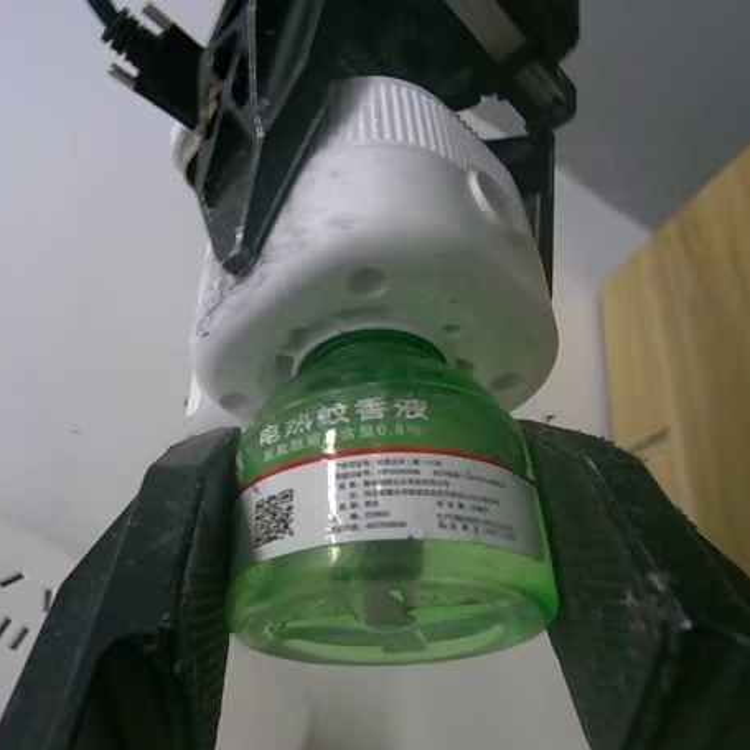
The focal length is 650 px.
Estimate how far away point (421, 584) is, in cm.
6.8
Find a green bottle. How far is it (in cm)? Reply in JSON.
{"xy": [391, 543], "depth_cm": 6.8}
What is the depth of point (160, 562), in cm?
6.4
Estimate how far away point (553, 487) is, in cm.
8.0
